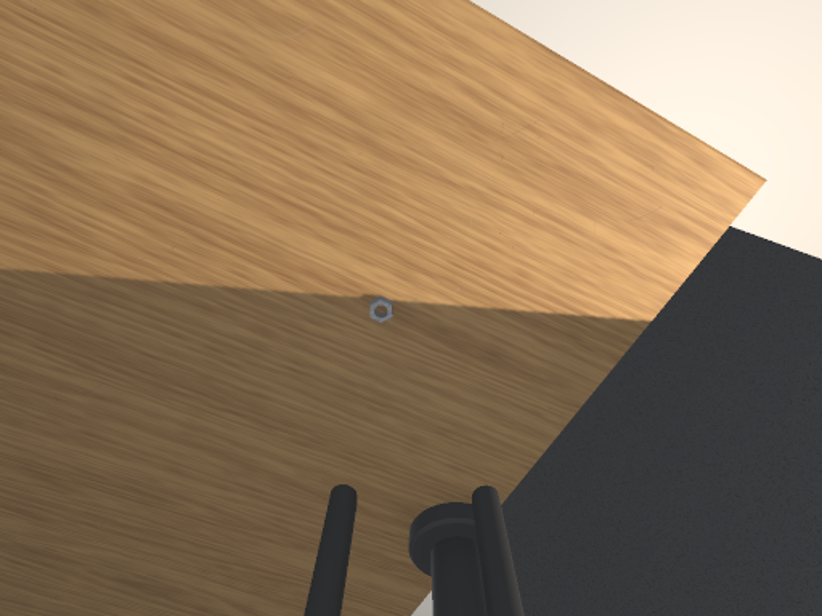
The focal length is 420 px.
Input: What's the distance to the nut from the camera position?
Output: 12.4 in
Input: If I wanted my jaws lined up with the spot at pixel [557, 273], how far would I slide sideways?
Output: right 4.0 in
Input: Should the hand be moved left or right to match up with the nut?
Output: left
